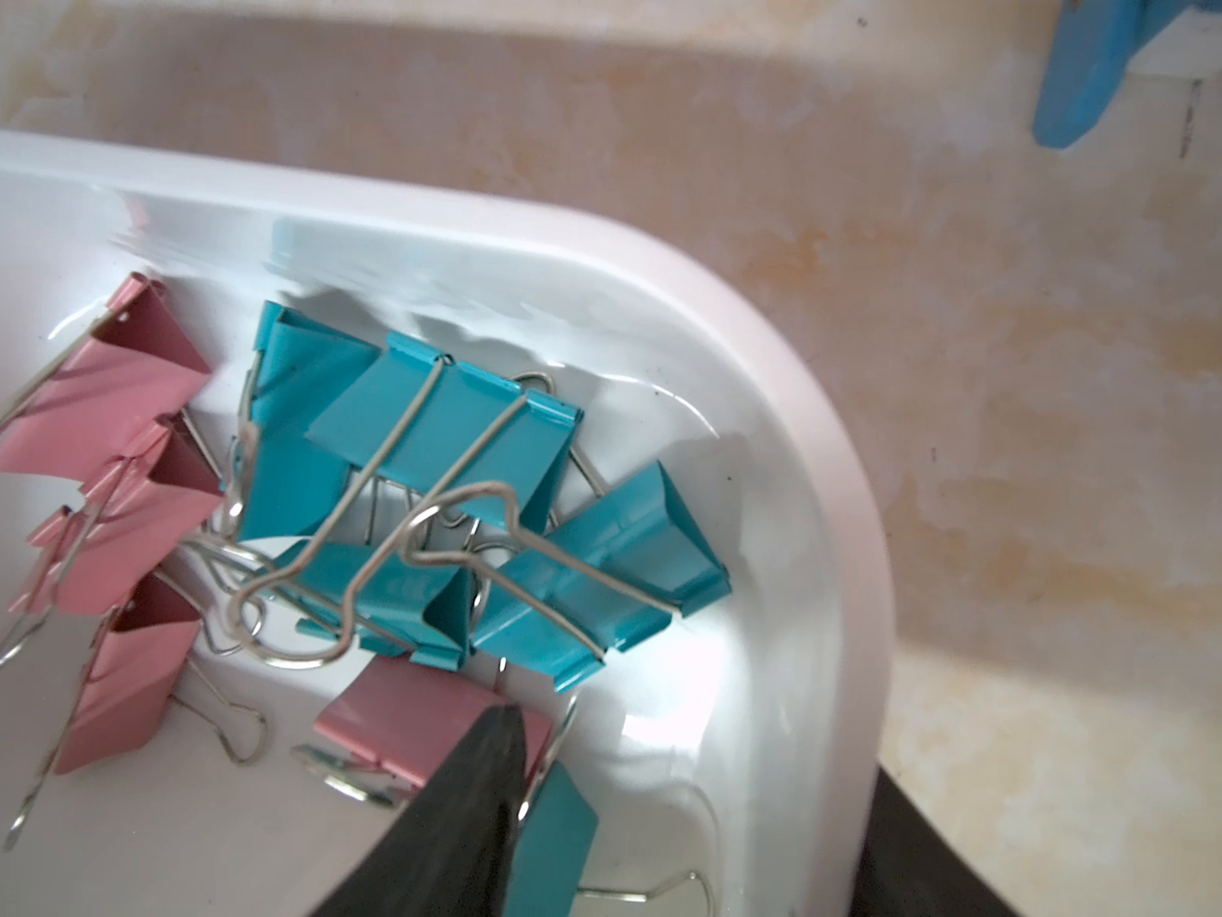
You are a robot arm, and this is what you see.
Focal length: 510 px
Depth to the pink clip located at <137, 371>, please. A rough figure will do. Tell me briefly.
The range from the camera to the pink clip located at <137, 371> is 14 centimeters.
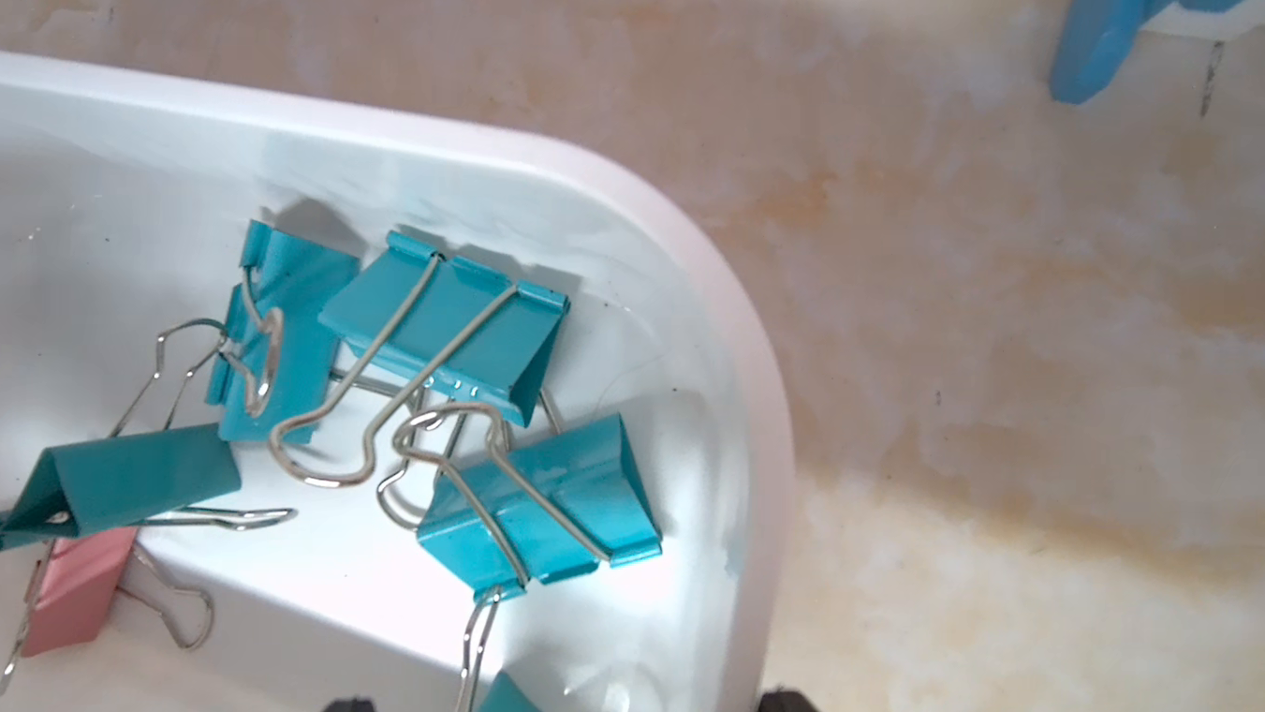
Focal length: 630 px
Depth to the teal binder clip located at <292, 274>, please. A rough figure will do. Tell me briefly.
The range from the camera to the teal binder clip located at <292, 274> is 18 centimeters.
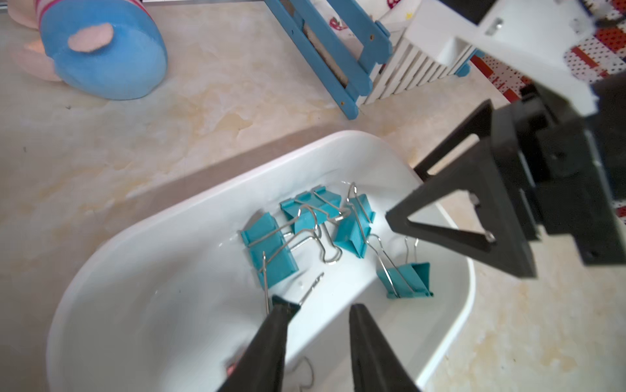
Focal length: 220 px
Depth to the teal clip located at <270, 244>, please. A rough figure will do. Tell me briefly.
The range from the camera to the teal clip located at <270, 244> is 18 centimeters.
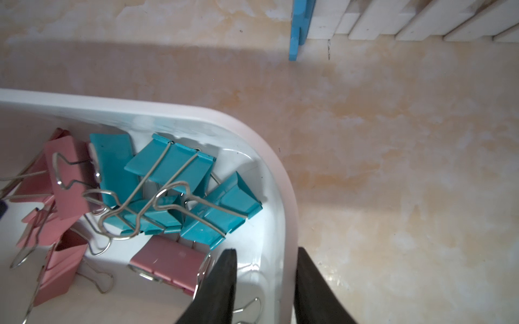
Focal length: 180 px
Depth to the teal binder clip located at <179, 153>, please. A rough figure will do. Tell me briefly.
The range from the camera to the teal binder clip located at <179, 153> is 13 centimeters.
